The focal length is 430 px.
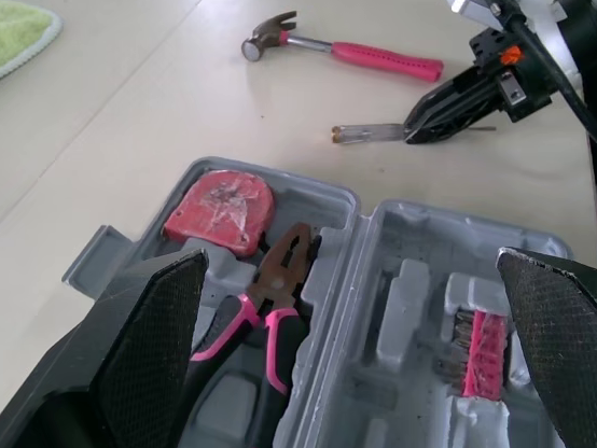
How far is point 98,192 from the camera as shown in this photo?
0.31 m

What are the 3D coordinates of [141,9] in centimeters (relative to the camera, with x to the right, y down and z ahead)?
(-16.6, -22.8, 45.7)

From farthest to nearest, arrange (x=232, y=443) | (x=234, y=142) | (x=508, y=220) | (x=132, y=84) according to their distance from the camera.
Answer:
1. (x=132, y=84)
2. (x=234, y=142)
3. (x=508, y=220)
4. (x=232, y=443)

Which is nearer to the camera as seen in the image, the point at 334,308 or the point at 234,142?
the point at 334,308

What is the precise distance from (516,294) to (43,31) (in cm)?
48.7

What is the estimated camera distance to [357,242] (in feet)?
0.83

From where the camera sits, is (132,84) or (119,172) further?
(132,84)

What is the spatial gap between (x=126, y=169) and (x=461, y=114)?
0.25 meters

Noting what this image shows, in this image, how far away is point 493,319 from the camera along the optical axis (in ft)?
0.73

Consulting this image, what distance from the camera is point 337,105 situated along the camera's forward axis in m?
0.36

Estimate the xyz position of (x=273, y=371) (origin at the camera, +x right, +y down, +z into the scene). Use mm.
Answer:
(-12, 72, 208)

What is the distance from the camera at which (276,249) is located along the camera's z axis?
253 millimetres

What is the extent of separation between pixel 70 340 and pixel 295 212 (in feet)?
0.72

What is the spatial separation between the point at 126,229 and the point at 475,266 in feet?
0.74

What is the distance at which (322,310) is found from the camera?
0.23 meters

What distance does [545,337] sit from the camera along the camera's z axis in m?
0.08

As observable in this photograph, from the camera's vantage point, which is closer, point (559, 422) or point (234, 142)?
point (559, 422)

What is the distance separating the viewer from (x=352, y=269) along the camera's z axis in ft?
0.79

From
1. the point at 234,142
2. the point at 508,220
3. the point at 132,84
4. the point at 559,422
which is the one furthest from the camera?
the point at 132,84

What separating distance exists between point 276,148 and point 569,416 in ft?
0.92

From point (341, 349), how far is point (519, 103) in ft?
0.64

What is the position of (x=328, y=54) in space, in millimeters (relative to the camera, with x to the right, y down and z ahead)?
(28, -161, 402)

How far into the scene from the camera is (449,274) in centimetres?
25.3
